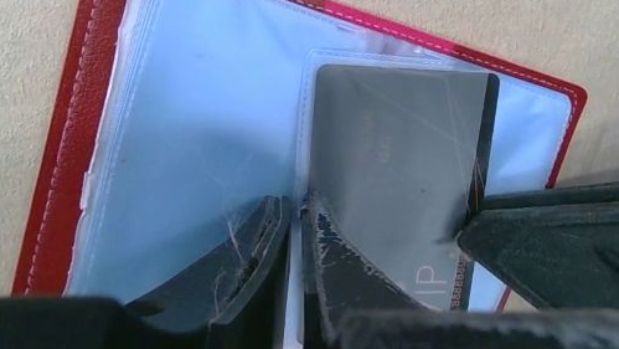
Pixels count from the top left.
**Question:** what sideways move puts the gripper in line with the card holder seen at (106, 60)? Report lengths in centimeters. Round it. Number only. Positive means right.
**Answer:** -4

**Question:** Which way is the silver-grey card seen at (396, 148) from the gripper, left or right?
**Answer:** right

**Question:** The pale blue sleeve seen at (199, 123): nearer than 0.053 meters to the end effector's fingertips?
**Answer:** Yes

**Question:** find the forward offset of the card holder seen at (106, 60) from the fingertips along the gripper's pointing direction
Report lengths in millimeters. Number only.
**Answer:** 15

